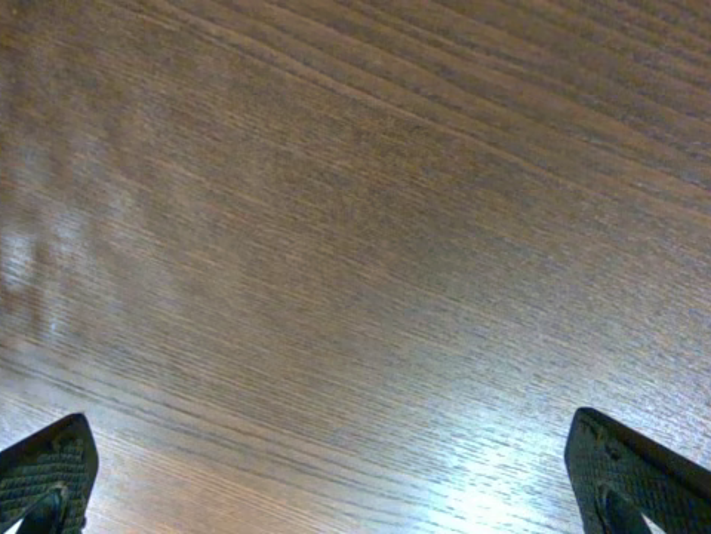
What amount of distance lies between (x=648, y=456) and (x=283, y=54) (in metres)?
0.145

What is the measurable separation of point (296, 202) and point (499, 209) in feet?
0.232

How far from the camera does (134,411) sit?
0.700ft

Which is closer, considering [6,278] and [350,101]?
[350,101]

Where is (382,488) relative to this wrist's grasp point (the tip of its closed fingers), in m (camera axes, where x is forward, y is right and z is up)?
(0.118, 0.017, -0.064)

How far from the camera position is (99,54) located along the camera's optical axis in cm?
16.2

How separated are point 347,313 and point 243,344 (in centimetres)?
4.6

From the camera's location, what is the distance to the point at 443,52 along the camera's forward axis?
15.2 centimetres

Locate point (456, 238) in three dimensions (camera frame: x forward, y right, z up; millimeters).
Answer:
(172, 36, 10)

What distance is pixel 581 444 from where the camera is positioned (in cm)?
9.1

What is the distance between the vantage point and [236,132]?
167 mm

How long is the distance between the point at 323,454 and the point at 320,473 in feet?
0.037

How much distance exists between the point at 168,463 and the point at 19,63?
0.583ft

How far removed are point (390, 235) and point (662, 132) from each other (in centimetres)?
9.2

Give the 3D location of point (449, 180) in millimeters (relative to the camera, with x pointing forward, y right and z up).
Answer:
(165, 32, 29)

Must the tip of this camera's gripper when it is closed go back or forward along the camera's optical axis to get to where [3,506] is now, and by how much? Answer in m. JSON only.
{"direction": "back", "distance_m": 0.029}

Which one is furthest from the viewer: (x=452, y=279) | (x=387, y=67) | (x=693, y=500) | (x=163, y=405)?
(x=163, y=405)

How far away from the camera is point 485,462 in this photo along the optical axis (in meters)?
0.202

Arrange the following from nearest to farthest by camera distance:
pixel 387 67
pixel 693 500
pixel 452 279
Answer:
pixel 693 500 < pixel 387 67 < pixel 452 279

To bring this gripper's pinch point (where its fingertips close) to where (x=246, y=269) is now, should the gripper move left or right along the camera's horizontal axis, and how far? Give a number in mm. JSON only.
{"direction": "left", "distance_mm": 37}

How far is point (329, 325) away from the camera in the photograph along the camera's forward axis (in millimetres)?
188

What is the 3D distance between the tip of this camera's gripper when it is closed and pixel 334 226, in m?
0.093

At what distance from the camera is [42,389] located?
0.215 meters

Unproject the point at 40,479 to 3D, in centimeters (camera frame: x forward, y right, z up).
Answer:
(7.5, -5.1, -3.4)

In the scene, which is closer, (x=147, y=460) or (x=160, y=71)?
(x=160, y=71)

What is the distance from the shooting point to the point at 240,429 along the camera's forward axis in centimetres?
21.0

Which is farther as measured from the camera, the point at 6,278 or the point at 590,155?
the point at 6,278
